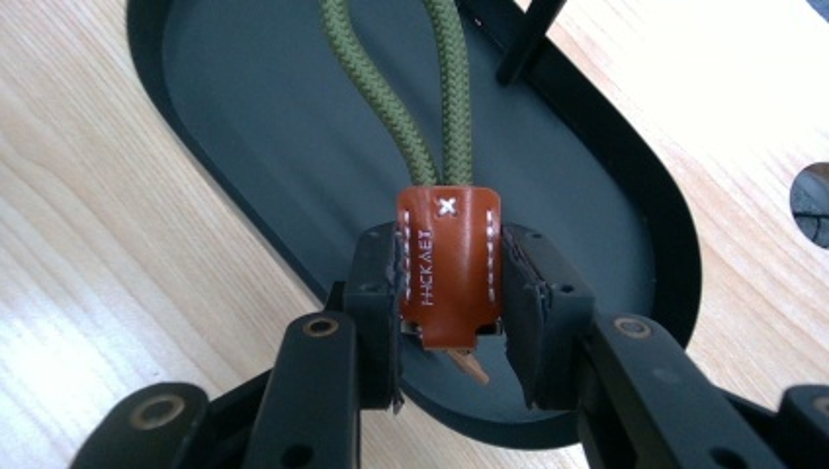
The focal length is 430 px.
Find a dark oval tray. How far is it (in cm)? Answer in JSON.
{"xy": [257, 100], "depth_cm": 21.0}
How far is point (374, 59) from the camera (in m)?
0.22
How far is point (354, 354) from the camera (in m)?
0.07
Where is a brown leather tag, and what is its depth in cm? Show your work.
Pixel: (446, 213)
Opposite edges: (448, 186), (448, 348)
Apparent size = 348 - 186 = 162 px
Real size ~ 3.5 cm
Distance from the camera = focal length * real size / apparent size = 430 * 3.5 / 162 = 9.3 cm
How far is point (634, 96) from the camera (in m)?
0.23
